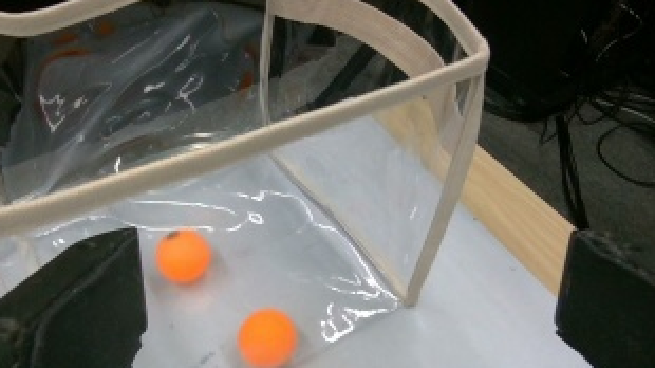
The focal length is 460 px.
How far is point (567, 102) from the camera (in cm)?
153.3
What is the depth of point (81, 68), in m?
0.274
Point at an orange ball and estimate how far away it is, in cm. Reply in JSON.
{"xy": [267, 333], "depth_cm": 30.1}
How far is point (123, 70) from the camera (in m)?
0.294
